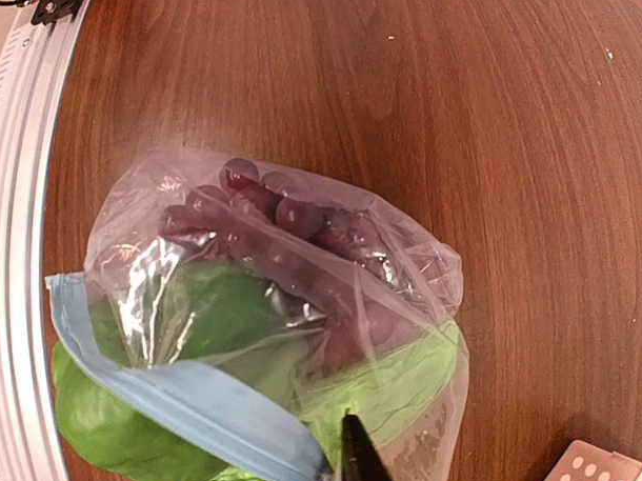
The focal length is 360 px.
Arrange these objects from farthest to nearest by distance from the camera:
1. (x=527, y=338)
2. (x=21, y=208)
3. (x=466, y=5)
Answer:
(x=466, y=5)
(x=21, y=208)
(x=527, y=338)

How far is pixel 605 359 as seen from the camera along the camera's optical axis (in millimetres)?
199

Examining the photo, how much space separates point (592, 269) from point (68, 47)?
493mm

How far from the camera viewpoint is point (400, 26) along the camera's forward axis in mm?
244

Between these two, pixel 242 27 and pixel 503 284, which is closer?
pixel 503 284

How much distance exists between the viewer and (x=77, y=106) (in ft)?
0.785

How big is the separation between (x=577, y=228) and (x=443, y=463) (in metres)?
0.188

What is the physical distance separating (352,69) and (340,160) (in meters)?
0.073

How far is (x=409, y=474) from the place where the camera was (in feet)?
0.600

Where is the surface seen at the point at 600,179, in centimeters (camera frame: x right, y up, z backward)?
(22.2, 4.9, -22.1)

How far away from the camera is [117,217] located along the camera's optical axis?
22.0 centimetres

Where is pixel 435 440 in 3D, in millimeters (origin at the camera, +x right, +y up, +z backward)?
(70, -123, -188)

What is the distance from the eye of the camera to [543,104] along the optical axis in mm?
231

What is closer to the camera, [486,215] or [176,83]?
[486,215]

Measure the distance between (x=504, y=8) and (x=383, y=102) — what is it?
0.171m

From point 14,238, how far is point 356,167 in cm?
28.2

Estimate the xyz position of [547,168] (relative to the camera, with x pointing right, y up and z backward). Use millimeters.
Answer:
(167, 53, -223)

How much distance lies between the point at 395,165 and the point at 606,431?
0.267 meters

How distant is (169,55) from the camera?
0.800 feet

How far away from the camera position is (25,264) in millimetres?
218

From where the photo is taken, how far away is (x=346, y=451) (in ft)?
0.231

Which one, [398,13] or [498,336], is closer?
[498,336]

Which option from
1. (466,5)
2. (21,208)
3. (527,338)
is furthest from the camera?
(466,5)
